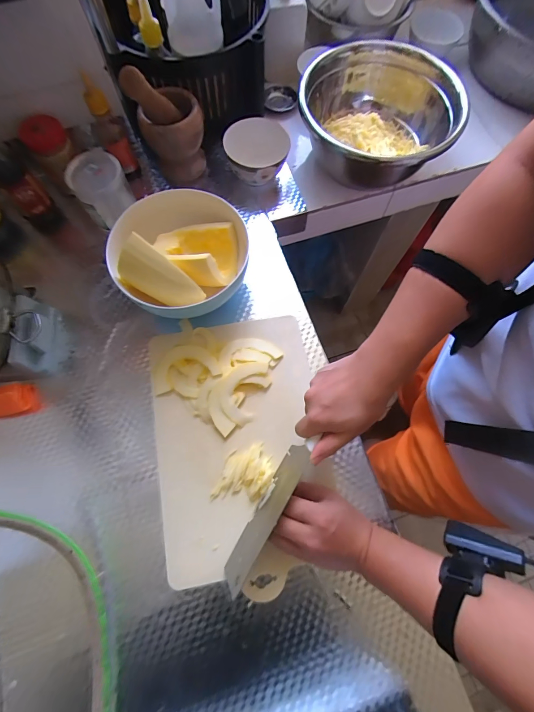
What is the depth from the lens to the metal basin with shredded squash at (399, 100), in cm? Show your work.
Opposite edges: (298, 109), (469, 109)
Actual size parallel to the image plane ≈ 29.9 cm
Apparent size = 469 − 298 = 171 px
Focal length ≈ 320 px
Distance = focal length × actual size / apparent size = 320 × 29.9 / 171 = 56.0 cm
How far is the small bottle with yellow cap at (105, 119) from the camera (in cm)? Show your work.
Opposite edges: (80, 75), (139, 170)
Actual size parallel to the image plane ≈ 19.0 cm
Apparent size = √((139 − 80)² + (170 − 75)²) = 112 px
Distance = focal length × actual size / apparent size = 320 × 19.0 / 112 = 54.3 cm
